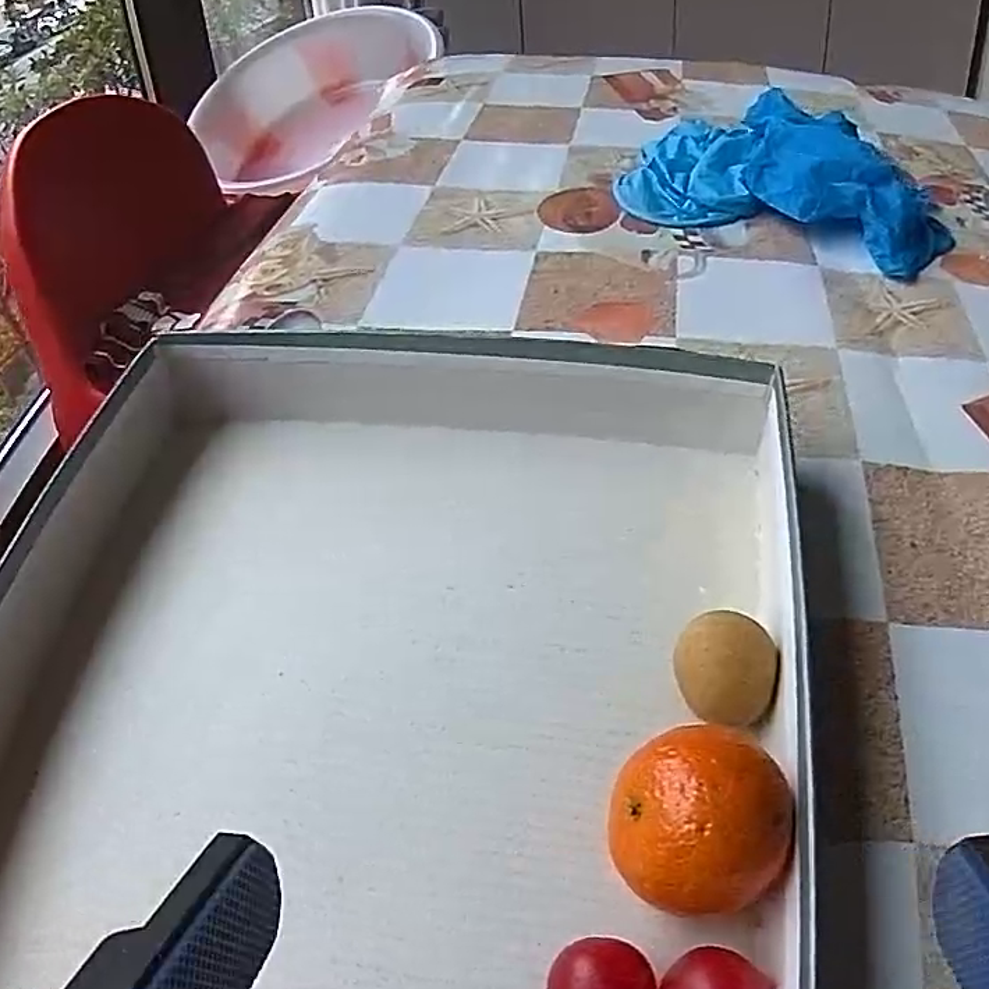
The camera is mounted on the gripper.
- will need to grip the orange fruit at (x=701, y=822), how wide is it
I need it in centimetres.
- roughly 4 cm
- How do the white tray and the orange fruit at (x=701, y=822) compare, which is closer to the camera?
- the orange fruit
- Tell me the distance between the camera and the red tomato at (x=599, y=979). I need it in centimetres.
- roughly 15 cm
